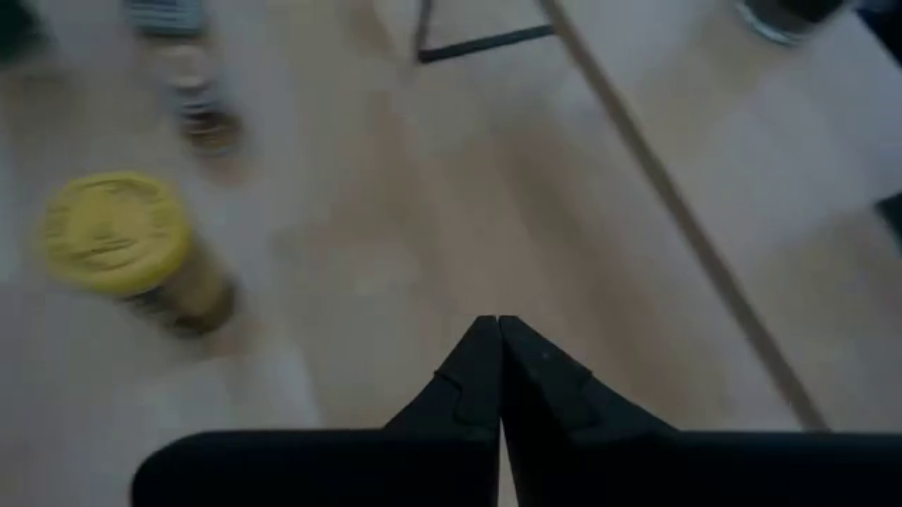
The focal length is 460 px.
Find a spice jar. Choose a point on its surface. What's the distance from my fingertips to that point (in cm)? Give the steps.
Where the fingertips would meet: pixel (499, 332), depth ≈ 10.9 cm
Spice jar: pixel (123, 247), depth ≈ 16.7 cm
Forward = object depth - fingertip depth = 16.7 - 10.9 = 5.8 cm
Right of the fingertips ≈ -13.3 cm
Down from the fingertips ≈ -2.1 cm
Total distance = sqrt(forward^2 + right^2 + down^2) = sqrt(5.8^2 + (-13.3)^2 + (-2.1)^2) = 14.7 cm
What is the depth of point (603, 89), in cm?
21.1
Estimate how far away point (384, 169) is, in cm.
32.7
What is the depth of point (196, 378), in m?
0.254
